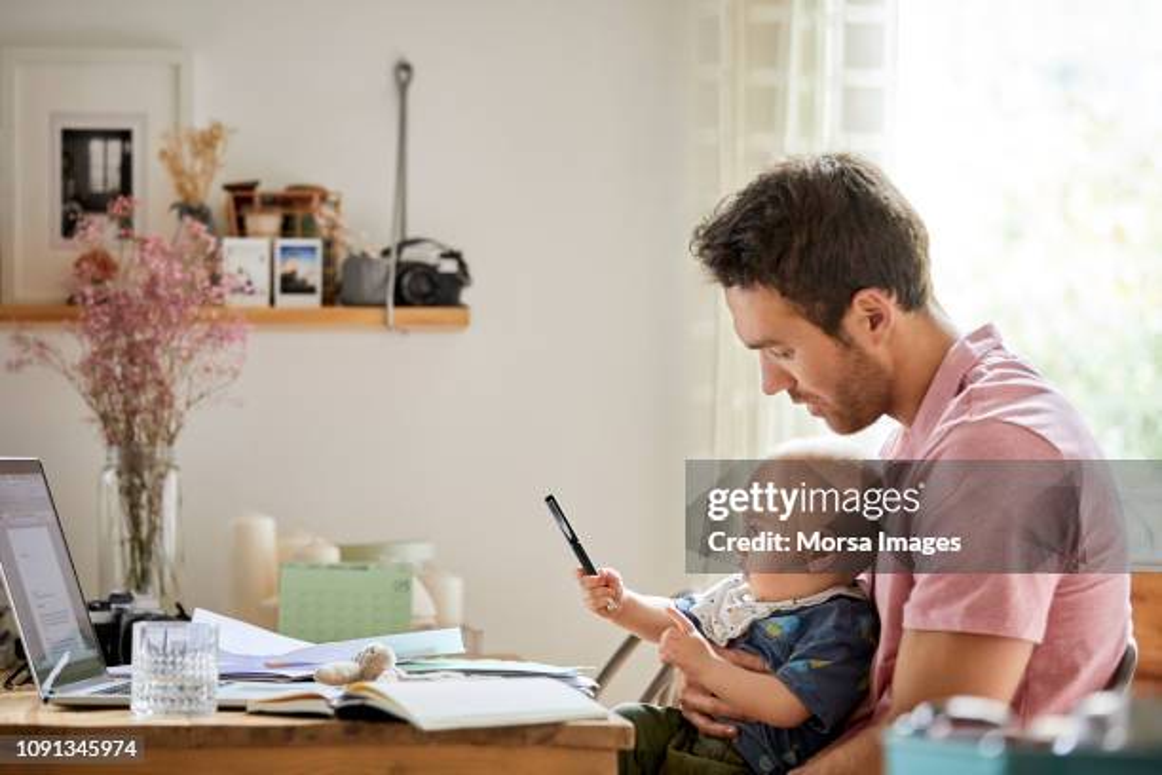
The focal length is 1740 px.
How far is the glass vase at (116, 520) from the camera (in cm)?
351.2
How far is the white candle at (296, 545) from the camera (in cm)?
367.8
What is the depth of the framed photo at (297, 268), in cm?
401.2
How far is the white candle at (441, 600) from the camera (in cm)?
356.6
